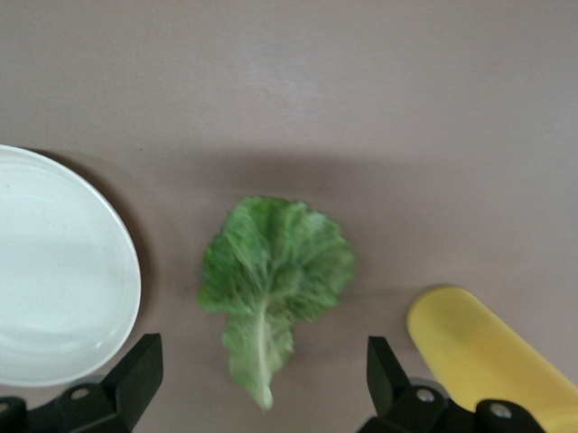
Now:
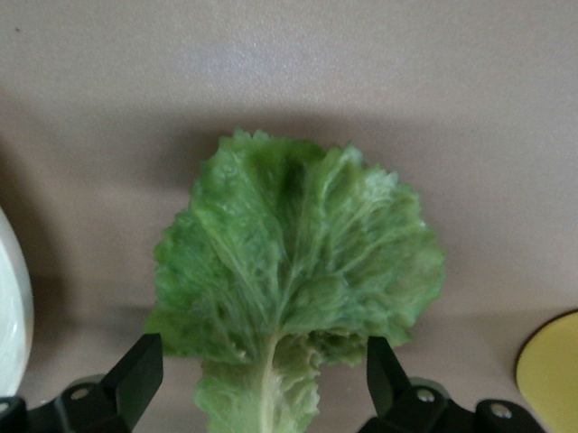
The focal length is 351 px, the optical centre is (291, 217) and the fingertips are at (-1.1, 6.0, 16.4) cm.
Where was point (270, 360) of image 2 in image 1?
[264, 313]
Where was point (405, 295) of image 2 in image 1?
[334, 277]
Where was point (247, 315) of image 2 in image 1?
[251, 288]
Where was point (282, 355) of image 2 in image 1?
[270, 312]
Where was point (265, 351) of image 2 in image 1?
[261, 308]
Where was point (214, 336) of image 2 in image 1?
[233, 301]
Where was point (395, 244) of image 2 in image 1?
[328, 250]
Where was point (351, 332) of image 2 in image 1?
[307, 299]
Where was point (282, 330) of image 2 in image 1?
[269, 296]
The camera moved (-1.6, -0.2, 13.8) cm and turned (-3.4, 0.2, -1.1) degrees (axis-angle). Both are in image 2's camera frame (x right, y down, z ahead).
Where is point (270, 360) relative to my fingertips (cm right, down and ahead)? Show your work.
Same point in image 1: (264, 313)
Lens distortion: small
Corrected for the turn = (264, 313) rotated by (3.4, -0.2, 1.1) degrees = (262, 290)
Parallax in y = 290 - 360 = -70 px
Pixels from centre = 290 - 217 = 73 px
Depth = (focal length * move down - pixels from centre * move ahead) / parallax = (351 * (-0.2) - 73 * 13.8) / (-70) = (-70.2 - 1007.4) / (-70) = -1077.6 / (-70) = 15.4 cm
Right of the camera = (x - centre x) * depth / focal length = (270 - 291) * 15.4 / 351 = -0.9 cm
Down from the camera = (y - centre y) * depth / focal length = (360 - 217) * 15.4 / 351 = 6.3 cm
From the fingertips = (right, down, depth) - fingertips = (-0.9, 6.3, 15.4) - (-1.1, 6.0, 16.4) = (0.2, 0.3, -1.0) cm
Between the fingers? yes
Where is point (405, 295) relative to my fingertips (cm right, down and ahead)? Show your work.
Same point in image 1: (334, 277)
Lens distortion: small
Corrected for the turn = (334, 277) rotated by (3.4, -0.2, 1.1) degrees = (331, 257)
Parallax in x = 331 - 405 = -74 px
Pixels from centre = 331 - 291 = 40 px
Depth = (focal length * move right - pixels from centre * move ahead) / parallax = (351 * (-1.6) - 40 * 13.8) / (-74) = (-561.6 - 552) / (-74) = -1113.6 / (-74) = 15.0 cm
Right of the camera = (x - centre x) * depth / focal length = (405 - 291) * 15.0 / 351 = 4.9 cm
Down from the camera = (y - centre y) * depth / focal length = (295 - 217) * 15.0 / 351 = 3.3 cm
From the fingertips = (right, down, depth) - fingertips = (4.9, 3.3, 15.0) - (-1.1, 6.0, 16.4) = (6.0, -2.7, -1.4) cm
Between the fingers? no
